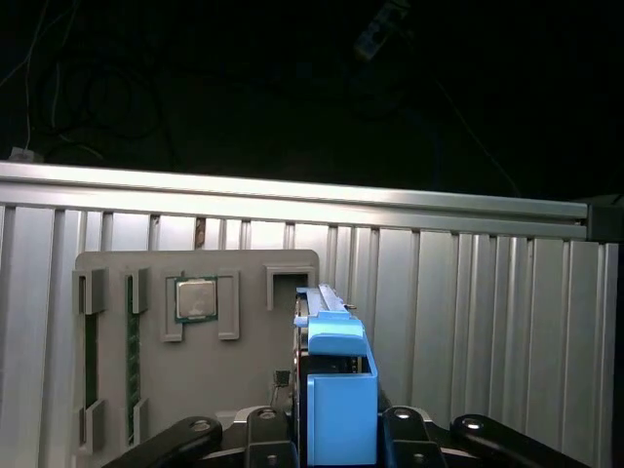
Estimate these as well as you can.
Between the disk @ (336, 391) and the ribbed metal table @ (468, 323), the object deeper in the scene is the ribbed metal table.
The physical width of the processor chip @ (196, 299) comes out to 3.2 centimeters.
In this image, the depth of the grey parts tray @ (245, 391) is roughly 33.5 centimeters.
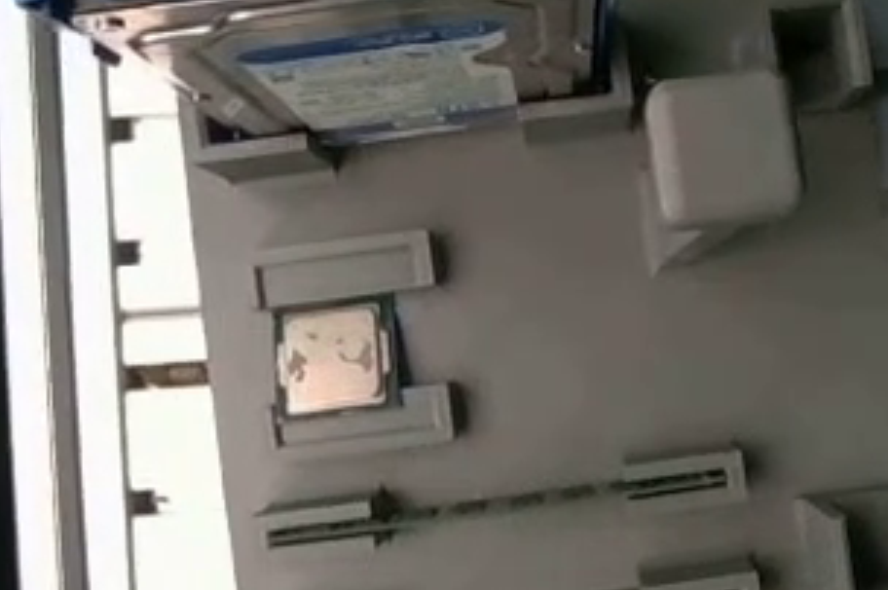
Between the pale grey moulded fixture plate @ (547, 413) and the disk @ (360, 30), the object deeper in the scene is the pale grey moulded fixture plate.
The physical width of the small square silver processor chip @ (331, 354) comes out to 3.3 centimeters.
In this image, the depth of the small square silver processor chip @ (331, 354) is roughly 35.3 centimeters.
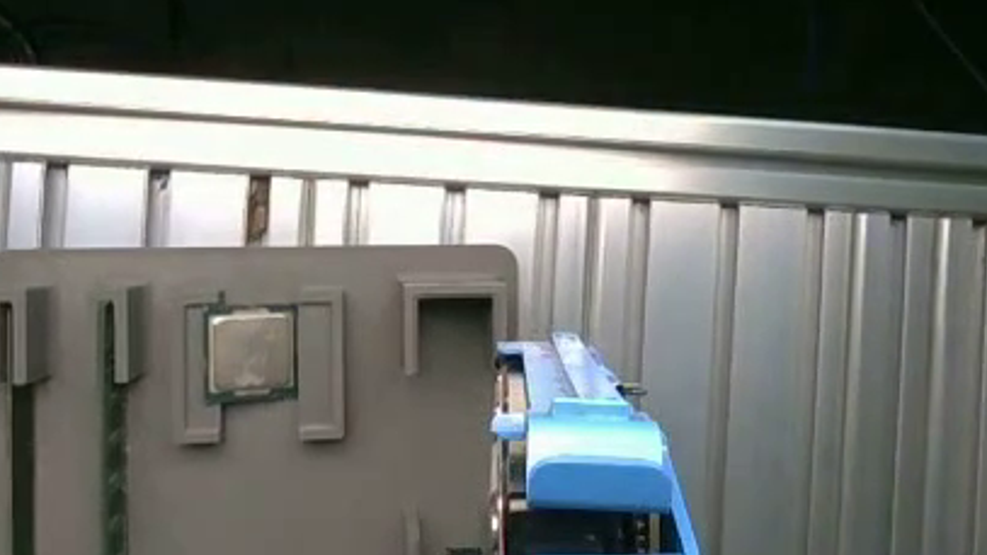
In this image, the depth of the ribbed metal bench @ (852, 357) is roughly 42.3 centimeters.
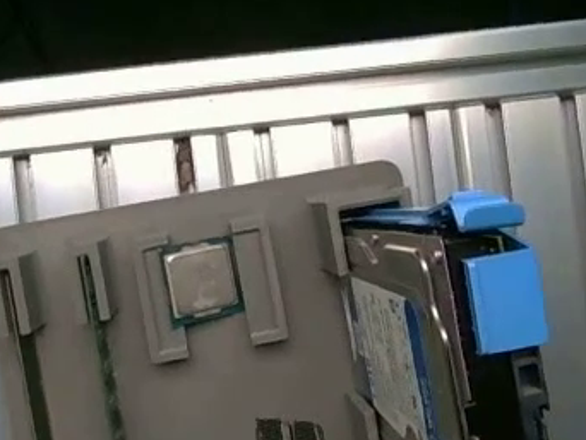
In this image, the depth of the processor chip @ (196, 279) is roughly 32.0 centimeters.
